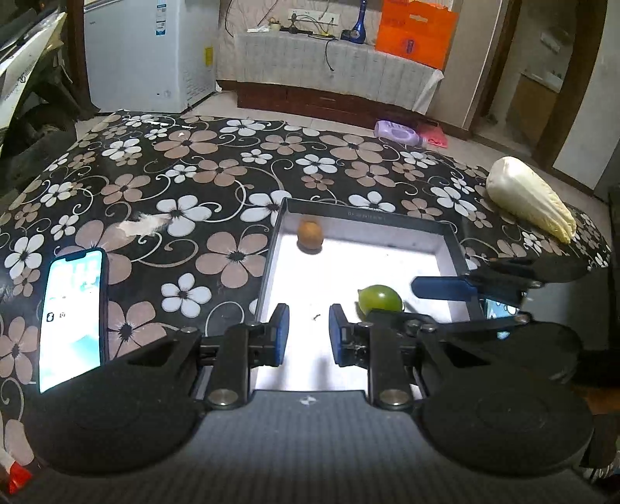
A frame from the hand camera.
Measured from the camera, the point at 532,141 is 225.4 cm away.
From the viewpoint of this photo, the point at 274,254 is 24.2 cm away.
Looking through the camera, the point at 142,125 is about 44.5 cm away.
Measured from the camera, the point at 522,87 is 231.8 cm away.
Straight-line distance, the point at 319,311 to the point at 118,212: 25.4 cm.
